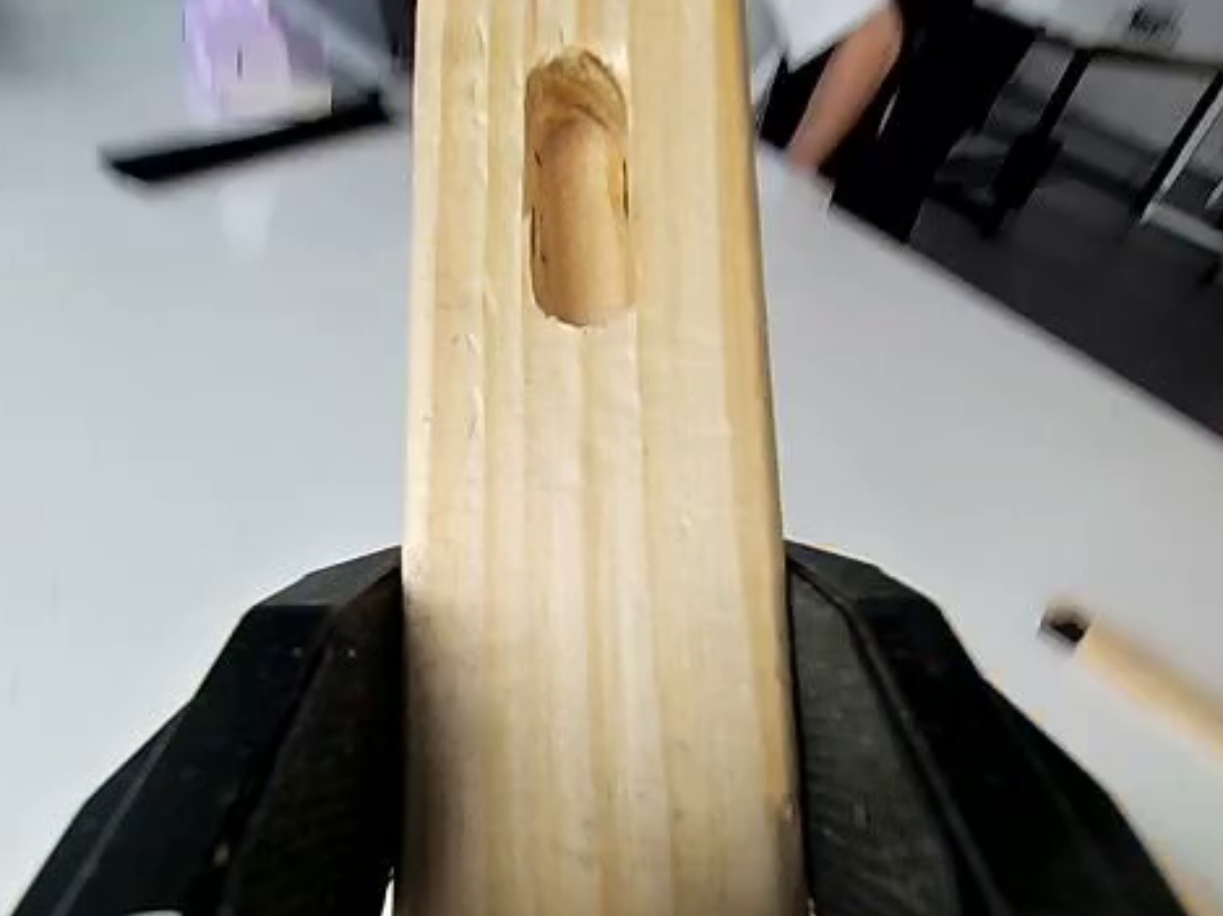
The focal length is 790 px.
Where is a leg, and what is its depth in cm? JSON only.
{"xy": [590, 486], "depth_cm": 8.6}
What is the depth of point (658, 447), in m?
0.086
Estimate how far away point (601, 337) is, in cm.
9.0
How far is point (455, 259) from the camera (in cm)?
9.3
